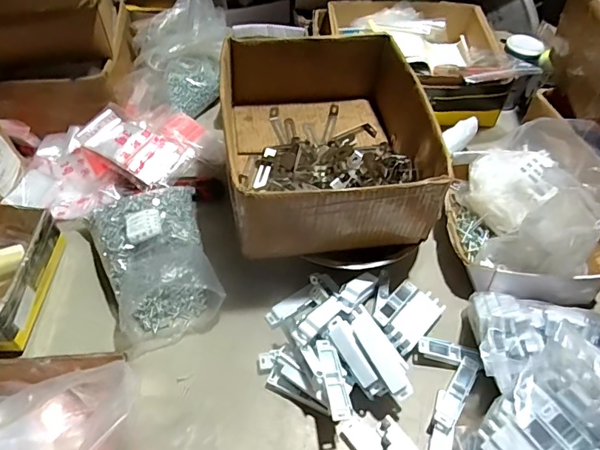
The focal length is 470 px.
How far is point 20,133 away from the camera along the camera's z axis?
728 millimetres

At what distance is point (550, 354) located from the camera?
52.8 centimetres

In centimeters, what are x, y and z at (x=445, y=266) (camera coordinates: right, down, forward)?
(21.0, 5.9, 68.3)

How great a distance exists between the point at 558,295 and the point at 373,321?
0.871 ft

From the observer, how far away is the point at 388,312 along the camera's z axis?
0.600m

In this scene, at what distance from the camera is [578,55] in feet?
2.239

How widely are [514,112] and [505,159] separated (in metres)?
0.247

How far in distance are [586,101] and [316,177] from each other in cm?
39.3

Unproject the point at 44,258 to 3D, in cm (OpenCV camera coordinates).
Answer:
(-32.8, 4.3, 60.6)

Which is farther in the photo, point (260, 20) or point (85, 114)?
point (260, 20)

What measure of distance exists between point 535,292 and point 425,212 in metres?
0.207

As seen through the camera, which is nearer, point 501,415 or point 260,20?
point 501,415

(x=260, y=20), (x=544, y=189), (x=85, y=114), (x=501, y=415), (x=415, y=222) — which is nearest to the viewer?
(x=501, y=415)

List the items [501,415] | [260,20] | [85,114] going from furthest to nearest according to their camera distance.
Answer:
1. [260,20]
2. [85,114]
3. [501,415]

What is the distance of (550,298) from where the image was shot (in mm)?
642

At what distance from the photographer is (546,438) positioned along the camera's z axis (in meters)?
0.460

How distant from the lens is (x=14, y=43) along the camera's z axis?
0.684 metres

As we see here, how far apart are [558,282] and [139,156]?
0.615m

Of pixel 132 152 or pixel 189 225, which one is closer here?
pixel 189 225

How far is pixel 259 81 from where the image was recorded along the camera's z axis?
72.2cm

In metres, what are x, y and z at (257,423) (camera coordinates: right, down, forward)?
(-0.048, 0.224, 0.532)

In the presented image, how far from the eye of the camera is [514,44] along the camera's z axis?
828 millimetres

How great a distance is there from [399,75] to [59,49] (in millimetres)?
509
